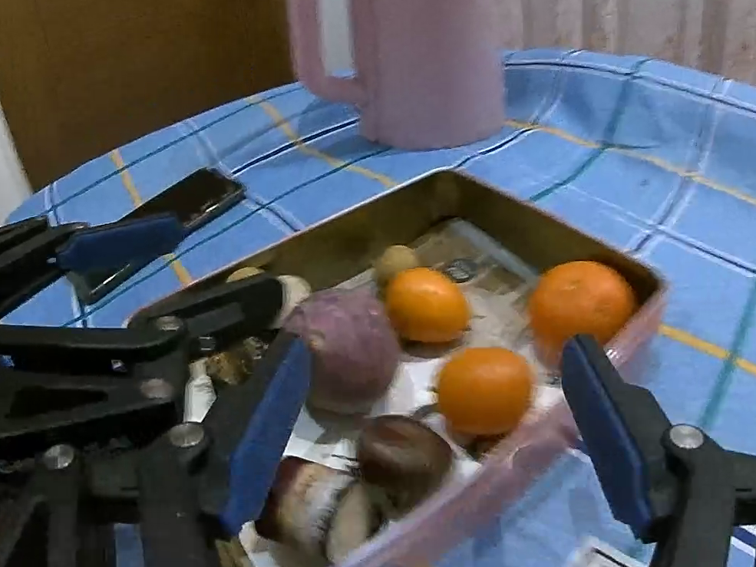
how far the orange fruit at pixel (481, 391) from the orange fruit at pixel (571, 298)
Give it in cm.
5.6 cm

